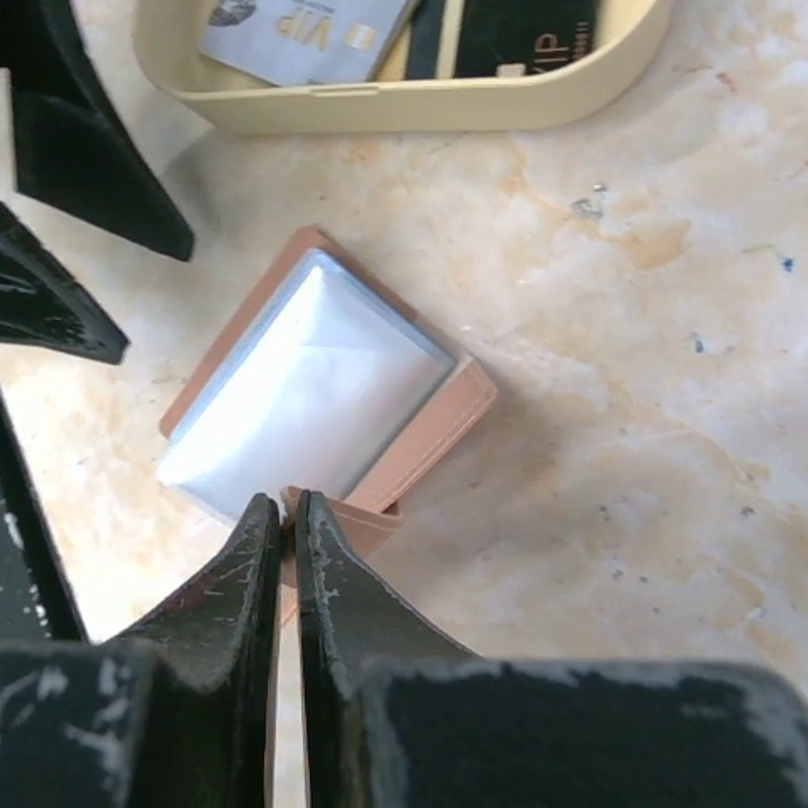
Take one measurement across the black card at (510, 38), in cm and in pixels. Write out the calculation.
Physical size: about 4.4 cm
Endpoints: (460, 38), (591, 38)
Size in pixels = 591 - 460 = 131 px
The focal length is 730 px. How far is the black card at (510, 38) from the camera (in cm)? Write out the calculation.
Depth = focal length * physical size / size in pixels = 730 * 4.4 / 131 = 24.5 cm
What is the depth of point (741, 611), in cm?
22.1
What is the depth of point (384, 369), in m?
0.24
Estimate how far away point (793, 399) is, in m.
0.22
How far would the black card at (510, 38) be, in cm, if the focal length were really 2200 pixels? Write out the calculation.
Depth = focal length * physical size / size in pixels = 2200 * 4.4 / 131 = 73.9 cm
